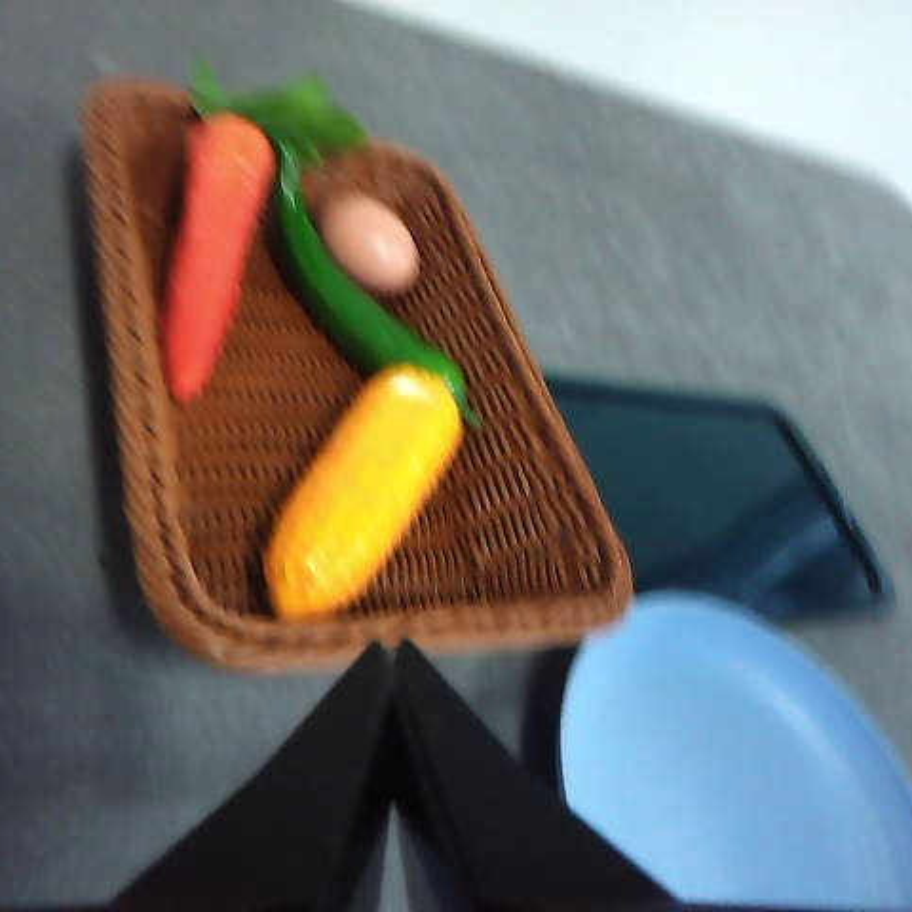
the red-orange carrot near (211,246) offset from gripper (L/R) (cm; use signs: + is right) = -8.1
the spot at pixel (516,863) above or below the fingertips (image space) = below
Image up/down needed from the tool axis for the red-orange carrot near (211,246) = up
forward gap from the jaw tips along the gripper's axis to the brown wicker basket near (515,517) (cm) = 24.6
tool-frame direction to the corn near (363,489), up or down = down
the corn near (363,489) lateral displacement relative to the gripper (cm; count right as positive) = -1.2
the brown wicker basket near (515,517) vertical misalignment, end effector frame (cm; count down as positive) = 8.9
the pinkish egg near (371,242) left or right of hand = left
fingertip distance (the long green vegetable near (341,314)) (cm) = 31.7
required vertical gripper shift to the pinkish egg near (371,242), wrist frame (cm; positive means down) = -1.9
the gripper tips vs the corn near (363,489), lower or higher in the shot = lower
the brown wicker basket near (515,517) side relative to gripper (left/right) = right
